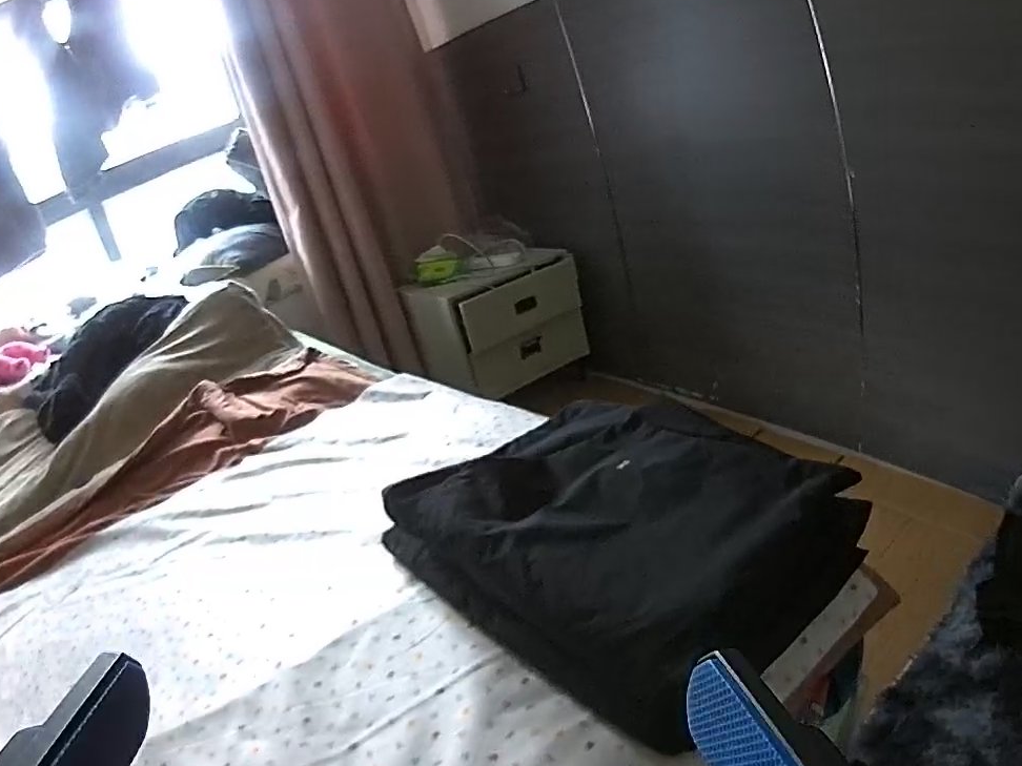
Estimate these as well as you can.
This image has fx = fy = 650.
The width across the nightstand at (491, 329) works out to 33.4cm.
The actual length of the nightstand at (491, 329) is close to 48.3cm.
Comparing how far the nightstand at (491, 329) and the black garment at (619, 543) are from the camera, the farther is the nightstand.
